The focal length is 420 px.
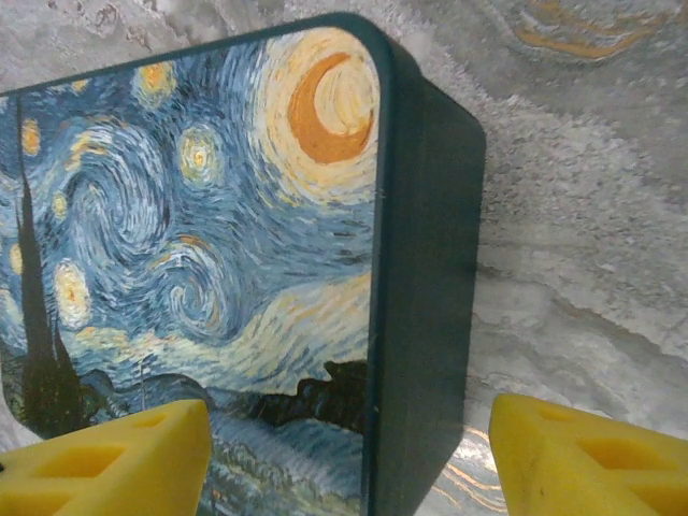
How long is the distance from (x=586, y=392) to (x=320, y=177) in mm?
106

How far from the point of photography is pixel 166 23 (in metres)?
0.211

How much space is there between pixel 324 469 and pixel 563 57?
0.421ft

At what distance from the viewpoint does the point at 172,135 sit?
0.102m

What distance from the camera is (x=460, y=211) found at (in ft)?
0.380

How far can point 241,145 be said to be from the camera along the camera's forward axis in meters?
0.091

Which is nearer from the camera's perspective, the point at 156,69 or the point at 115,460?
the point at 115,460

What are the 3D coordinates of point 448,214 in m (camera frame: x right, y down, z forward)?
(0.026, -0.011, 0.107)

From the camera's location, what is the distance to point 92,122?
0.120 meters

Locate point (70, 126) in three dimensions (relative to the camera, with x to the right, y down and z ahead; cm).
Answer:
(-8.4, -4.0, 12.6)

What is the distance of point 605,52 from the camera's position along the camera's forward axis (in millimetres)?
117

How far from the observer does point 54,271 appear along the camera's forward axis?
0.463ft

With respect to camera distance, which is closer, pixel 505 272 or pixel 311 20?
pixel 311 20

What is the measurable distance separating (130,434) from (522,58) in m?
0.142

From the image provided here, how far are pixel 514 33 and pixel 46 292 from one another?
0.177m

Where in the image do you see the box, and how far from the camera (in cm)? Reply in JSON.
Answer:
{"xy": [215, 215], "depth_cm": 9.7}

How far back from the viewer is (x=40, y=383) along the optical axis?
15.4cm

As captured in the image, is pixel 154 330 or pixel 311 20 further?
pixel 154 330
